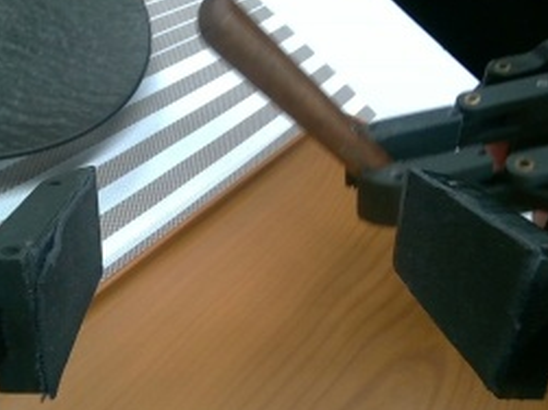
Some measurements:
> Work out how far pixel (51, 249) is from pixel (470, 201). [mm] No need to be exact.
72
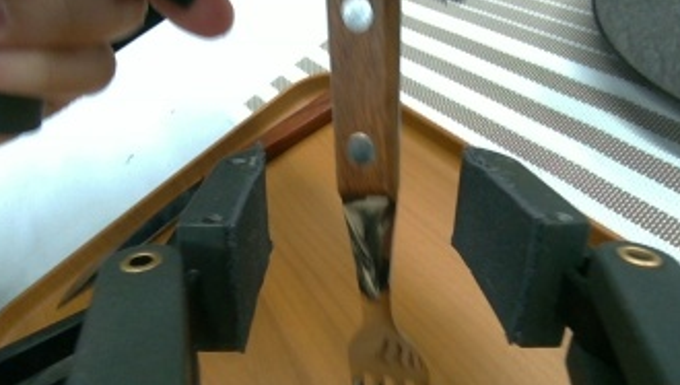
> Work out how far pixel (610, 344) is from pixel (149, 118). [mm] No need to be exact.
324
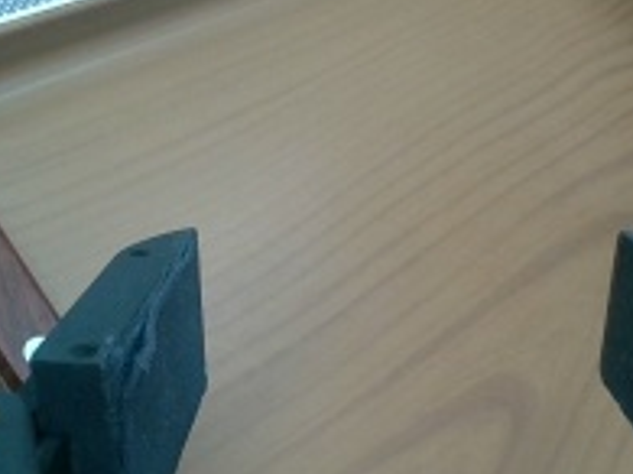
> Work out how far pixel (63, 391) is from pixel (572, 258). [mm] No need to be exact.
174
